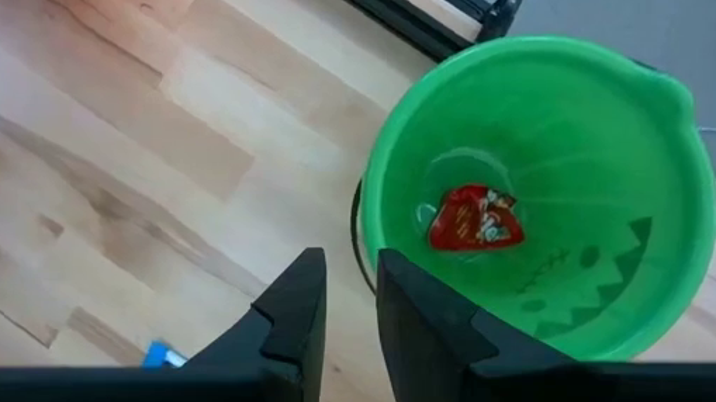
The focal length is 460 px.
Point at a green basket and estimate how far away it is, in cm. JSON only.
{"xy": [601, 131], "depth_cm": 25.6}
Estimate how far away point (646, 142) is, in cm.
23.3
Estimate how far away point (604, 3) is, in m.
1.179
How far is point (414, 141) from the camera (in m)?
0.287
